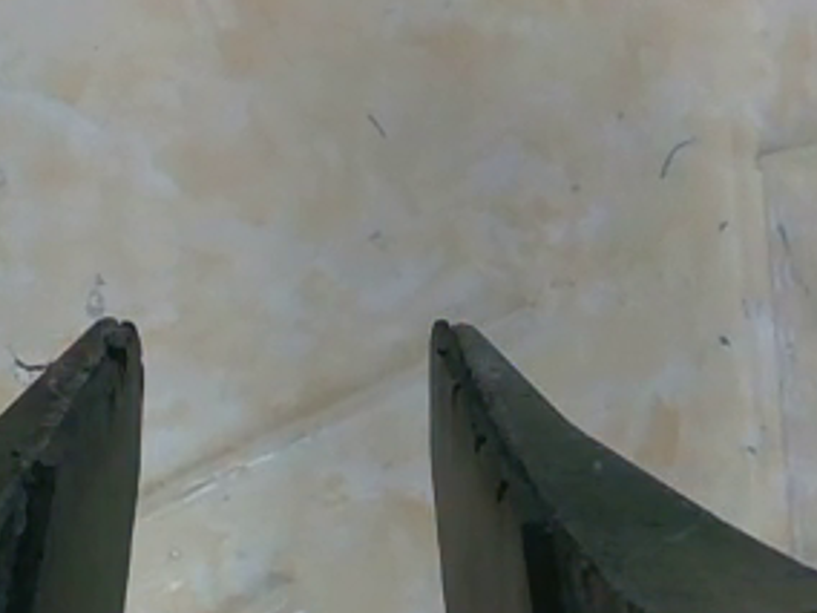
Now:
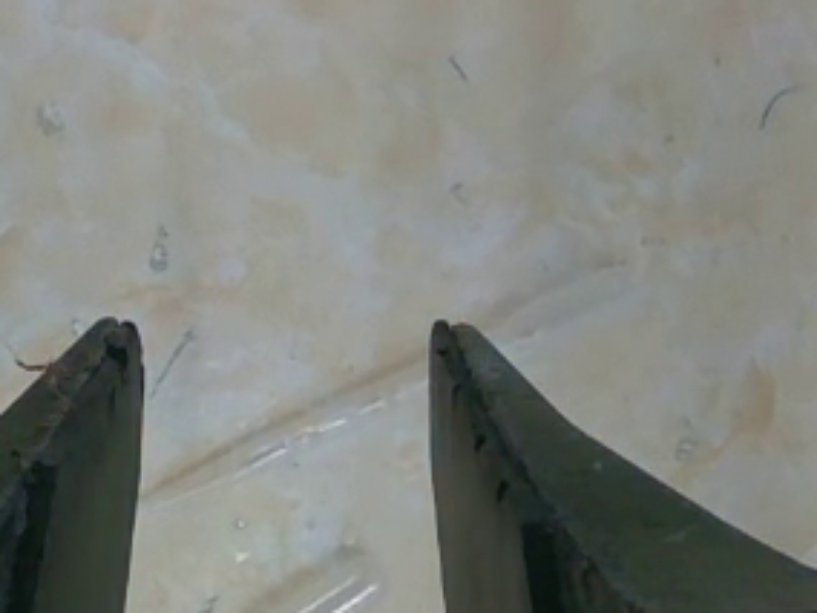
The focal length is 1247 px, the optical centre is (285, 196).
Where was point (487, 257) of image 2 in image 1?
[405, 300]
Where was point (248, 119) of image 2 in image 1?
[179, 174]
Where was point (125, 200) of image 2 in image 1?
[63, 250]
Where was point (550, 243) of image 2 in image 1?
[465, 286]
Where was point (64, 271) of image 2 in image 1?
[6, 318]
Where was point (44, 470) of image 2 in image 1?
on the gripper
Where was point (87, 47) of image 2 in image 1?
[28, 108]
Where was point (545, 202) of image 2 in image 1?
[459, 249]
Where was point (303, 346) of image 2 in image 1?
[232, 386]
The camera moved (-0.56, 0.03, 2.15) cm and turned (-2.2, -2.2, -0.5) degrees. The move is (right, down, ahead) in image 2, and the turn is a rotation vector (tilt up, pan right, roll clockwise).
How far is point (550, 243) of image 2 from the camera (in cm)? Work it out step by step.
In image 1: (465, 286)
Lens distortion: small
With the camera's turn undone = (465, 286) rotated by (2.2, 2.2, 0.5) degrees = (513, 240)
Parallax in x = 513 - 550 = -37 px
Pixels from centre = 513 - 285 = 228 px
Depth = (focal length × move right - pixels from centre × move ahead) / parallax = (1247 × (-0.56) - 228 × 2.15) / (-37) = (-698.32 - 490.2) / (-37) = -1188.52 / (-37) = 32.1 cm
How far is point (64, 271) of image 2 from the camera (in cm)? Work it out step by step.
In image 1: (6, 318)
Lens distortion: small
With the camera's turn undone = (6, 318) rotated by (2.2, 2.2, 0.5) degrees = (56, 267)
Parallax in x = 56 - 64 = -8 px, too small to triangulate
Depth by eye ≈ 27.4 cm
